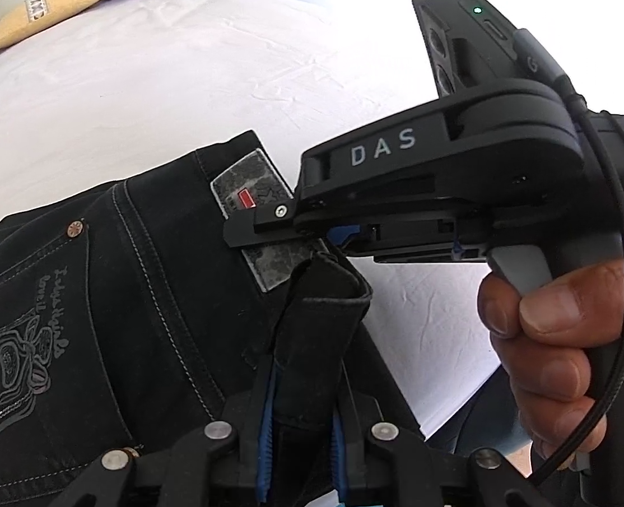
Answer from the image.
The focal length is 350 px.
Pixel (198,216) sits 6.1 in from the camera.
Pixel (215,248) is at a depth of 5.9 in.
In camera coordinates, the white bed sheet at (143,79) has a depth of 13.1 in.
Seen from the camera, pixel (207,233) lies at a depth of 6.0 in.
The distance from the camera to pixel (196,333) is 5.2 in.
The distance from the camera to pixel (221,235) is 5.9 in.
